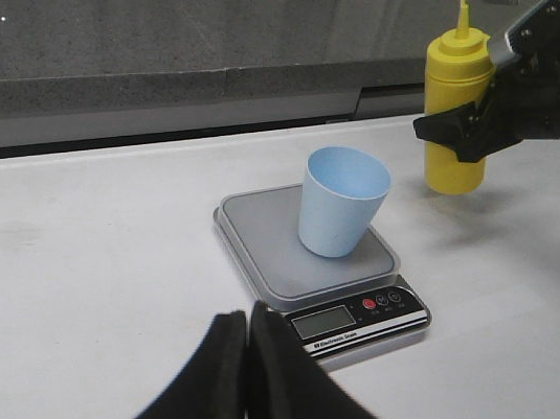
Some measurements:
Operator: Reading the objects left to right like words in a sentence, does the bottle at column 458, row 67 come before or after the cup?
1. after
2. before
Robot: 1.
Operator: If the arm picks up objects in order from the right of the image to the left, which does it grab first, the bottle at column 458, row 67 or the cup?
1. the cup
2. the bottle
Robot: 2.
